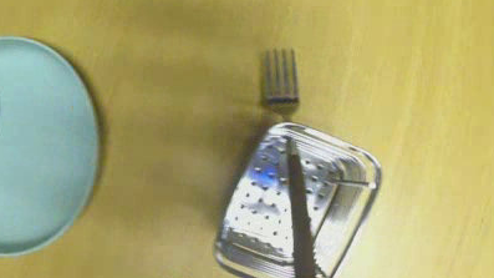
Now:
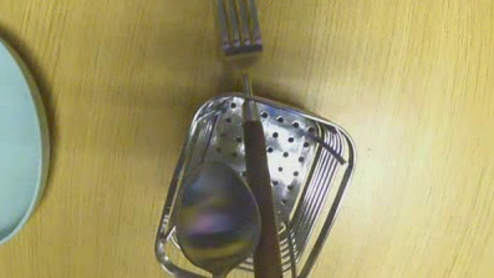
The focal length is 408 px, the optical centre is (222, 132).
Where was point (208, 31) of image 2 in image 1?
[253, 85]
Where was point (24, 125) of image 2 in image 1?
[72, 145]
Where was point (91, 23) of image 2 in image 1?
[150, 65]
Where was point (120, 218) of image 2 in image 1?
[148, 239]
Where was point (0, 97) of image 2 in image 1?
[52, 118]
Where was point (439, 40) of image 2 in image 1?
[437, 107]
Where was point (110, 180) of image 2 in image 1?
[145, 203]
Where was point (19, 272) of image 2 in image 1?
out of view
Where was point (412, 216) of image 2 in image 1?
[406, 253]
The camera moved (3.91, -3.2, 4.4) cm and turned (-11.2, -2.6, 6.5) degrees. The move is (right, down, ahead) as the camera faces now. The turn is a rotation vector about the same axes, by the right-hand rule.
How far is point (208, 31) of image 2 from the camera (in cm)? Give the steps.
Match in image 1: (253, 85)
Lens distortion: too large to triangulate
Estimated depth ≈ 26.7 cm
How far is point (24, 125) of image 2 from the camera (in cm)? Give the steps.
Match in image 1: (72, 145)
Lens distortion: too large to triangulate
Estimated depth ≈ 28.9 cm
